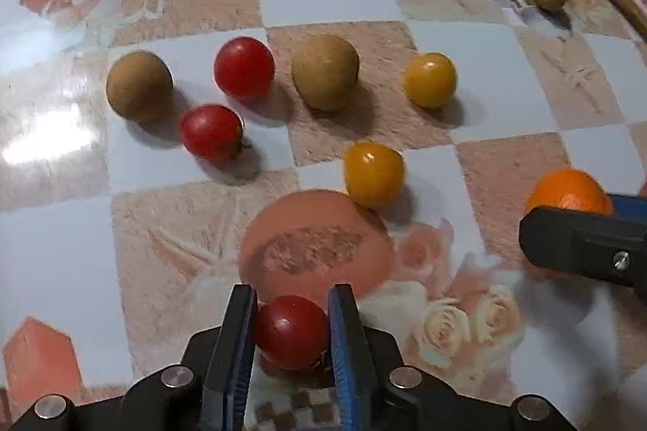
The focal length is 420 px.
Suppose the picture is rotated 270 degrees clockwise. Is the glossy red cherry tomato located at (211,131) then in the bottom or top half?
bottom

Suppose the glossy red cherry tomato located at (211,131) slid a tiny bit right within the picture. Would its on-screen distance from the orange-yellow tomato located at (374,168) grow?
no

